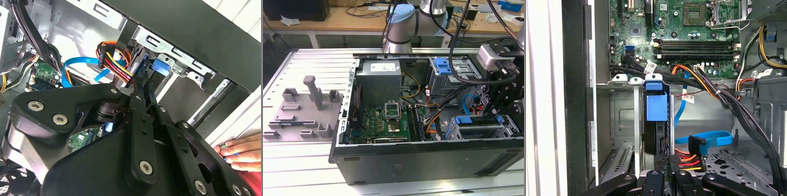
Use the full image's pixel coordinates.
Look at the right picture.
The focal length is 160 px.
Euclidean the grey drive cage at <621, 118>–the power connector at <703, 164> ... 188 millimeters.
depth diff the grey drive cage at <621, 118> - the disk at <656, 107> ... 152 millimeters.
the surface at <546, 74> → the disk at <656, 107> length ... 269 millimeters.
